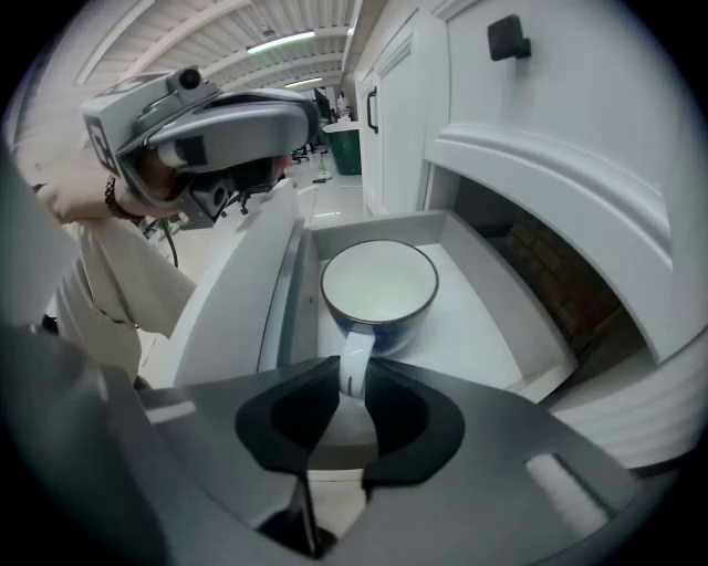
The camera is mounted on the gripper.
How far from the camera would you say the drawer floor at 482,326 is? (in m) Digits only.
0.151
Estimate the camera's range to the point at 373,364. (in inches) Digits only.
3.7
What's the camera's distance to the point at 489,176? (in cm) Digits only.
9.6
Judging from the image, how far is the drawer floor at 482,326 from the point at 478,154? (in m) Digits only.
0.167
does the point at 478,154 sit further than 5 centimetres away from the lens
Yes.
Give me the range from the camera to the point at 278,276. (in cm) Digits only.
15.2
